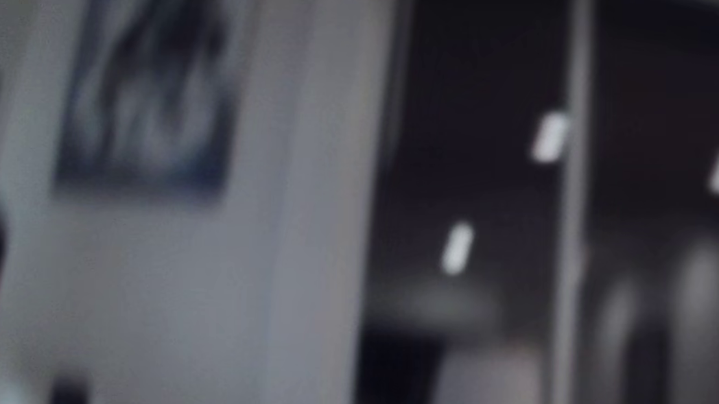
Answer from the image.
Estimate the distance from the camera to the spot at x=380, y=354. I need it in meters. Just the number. 1.24
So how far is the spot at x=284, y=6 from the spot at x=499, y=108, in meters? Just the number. 0.39
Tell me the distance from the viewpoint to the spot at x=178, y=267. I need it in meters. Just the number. 1.24
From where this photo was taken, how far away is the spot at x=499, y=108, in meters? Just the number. 1.33
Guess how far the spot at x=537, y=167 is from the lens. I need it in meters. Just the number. 1.32
